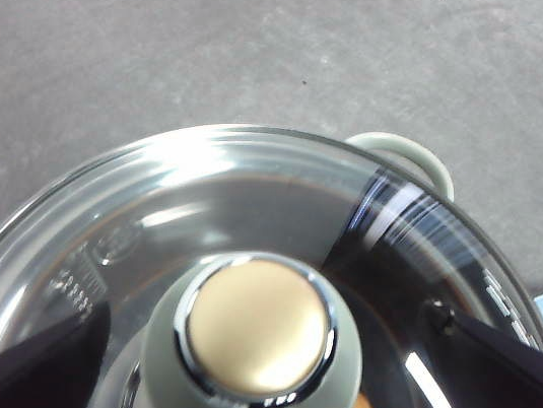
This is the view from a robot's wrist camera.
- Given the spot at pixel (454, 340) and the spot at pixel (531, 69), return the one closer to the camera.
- The spot at pixel (454, 340).
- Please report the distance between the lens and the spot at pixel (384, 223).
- Roughly 231 millimetres.
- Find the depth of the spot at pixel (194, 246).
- Roughly 235 millimetres.
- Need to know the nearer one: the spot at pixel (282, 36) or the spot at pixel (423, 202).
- The spot at pixel (423, 202).
